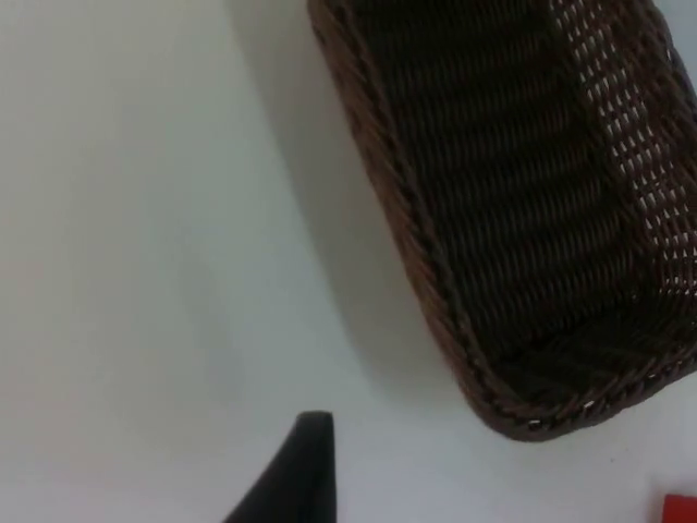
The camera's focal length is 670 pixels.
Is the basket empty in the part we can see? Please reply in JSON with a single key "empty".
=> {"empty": true}
Camera-to-red block @ (681, 508) range? Use inches.
=> 14.3 inches
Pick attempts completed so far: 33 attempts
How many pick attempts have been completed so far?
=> So far, 33 pick attempts have been completed.
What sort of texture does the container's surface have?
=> A woven, wicker-like texture.
Report the depth value at pixel (625, 99). Use inches.
=> 15.0 inches
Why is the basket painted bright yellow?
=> It isn't yellow; it's dark brown.
